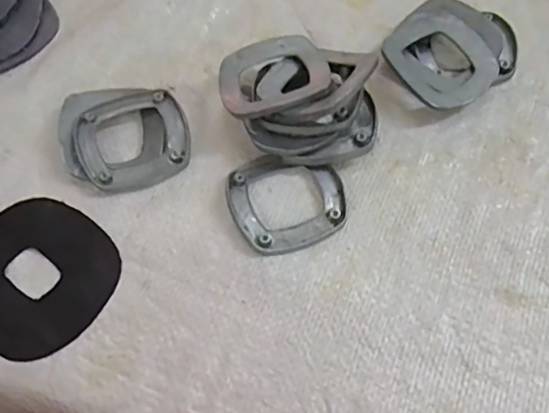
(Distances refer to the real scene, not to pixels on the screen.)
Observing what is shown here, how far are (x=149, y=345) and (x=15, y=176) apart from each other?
0.421 ft

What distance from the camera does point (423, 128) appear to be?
32.0cm

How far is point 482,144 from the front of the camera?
316 mm

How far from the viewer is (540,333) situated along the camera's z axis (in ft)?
0.876

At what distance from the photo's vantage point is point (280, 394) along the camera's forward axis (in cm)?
25.6

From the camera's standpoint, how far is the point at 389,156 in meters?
0.312

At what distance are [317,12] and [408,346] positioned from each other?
0.221 m

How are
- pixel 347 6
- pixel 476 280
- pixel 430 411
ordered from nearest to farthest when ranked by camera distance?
pixel 430 411
pixel 476 280
pixel 347 6

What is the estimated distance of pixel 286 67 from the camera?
1.035 ft

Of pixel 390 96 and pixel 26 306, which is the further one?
pixel 390 96

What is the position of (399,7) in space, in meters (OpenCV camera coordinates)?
(0.083, -0.132, 0.362)

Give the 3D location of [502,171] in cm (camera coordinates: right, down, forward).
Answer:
(12.8, -2.0, 30.7)

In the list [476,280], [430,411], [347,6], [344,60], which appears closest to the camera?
[430,411]

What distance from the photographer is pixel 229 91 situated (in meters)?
0.311

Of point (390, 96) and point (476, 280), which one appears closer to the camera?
point (476, 280)

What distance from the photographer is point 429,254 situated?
286mm

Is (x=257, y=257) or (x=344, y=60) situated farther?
(x=344, y=60)

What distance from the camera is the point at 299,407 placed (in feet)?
0.833

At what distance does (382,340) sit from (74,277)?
0.158 m

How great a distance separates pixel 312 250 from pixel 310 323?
0.126 ft

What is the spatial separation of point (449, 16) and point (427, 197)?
0.118 m

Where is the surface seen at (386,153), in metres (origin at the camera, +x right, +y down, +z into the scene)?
(0.064, -0.031, 0.313)

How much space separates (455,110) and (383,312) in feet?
0.433
